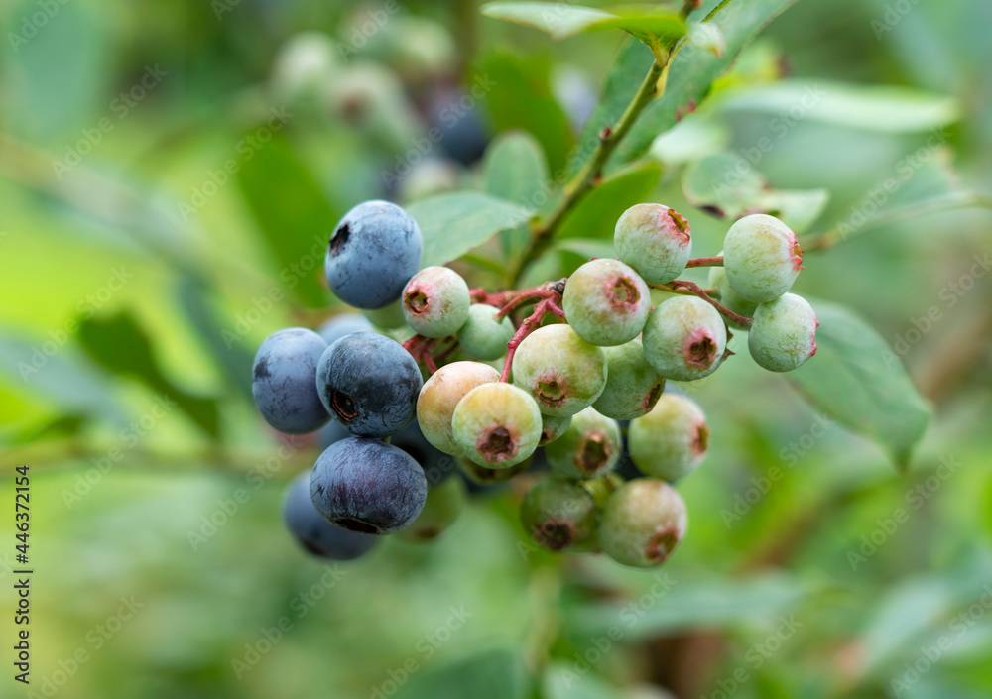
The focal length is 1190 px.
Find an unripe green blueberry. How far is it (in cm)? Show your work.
Pixel: (642, 523)
Opposite edges: (615, 560), (671, 486)
Size in pixels = √((671 − 615)² + (560 − 486)²) = 93 px
Physical size ≈ 1.2 cm
Distance = focal length × physical size / size in pixels = 1190 × 1.2 / 93 = 15.4 cm
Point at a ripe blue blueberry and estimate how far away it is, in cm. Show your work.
Pixel: (368, 486)
Opposite edges: (311, 475), (426, 499)
Size in pixels = √((426 − 311)² + (499 − 475)²) = 117 px
Physical size ≈ 1.4 cm
Distance = focal length × physical size / size in pixels = 1190 × 1.4 / 117 = 14.2 cm
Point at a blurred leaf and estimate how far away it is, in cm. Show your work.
Pixel: (849, 105)
Opposite edges: (722, 97), (958, 113)
Size in pixels = √((958 − 722)² + (113 − 97)²) = 237 px
Physical size ≈ 4.5 cm
Distance = focal length × physical size / size in pixels = 1190 × 4.5 / 237 = 22.6 cm
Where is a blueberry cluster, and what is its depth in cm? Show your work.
Pixel: (523, 384)
Opposite edges: (277, 427), (816, 324)
Size in pixels = √((816 − 277)² + (427 − 324)²) = 549 px
Physical size ≈ 6.7 cm
Distance = focal length × physical size / size in pixels = 1190 × 6.7 / 549 = 14.5 cm
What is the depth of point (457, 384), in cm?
14.1
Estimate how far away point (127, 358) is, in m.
0.226
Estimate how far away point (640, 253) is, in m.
0.139
